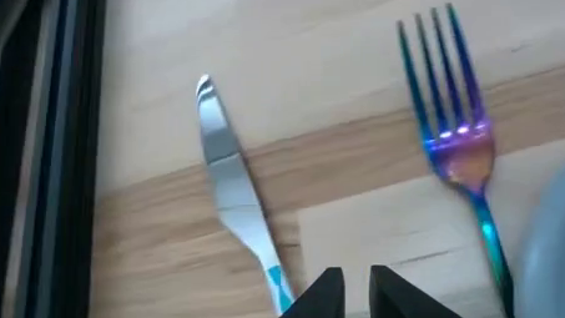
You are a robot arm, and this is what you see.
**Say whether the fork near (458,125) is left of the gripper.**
No

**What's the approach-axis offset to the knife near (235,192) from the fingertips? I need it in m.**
0.08 m

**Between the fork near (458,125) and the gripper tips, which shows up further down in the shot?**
The gripper tips

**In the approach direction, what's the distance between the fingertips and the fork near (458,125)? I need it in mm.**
62 mm

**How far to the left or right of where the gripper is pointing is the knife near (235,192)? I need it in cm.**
Left 5 cm

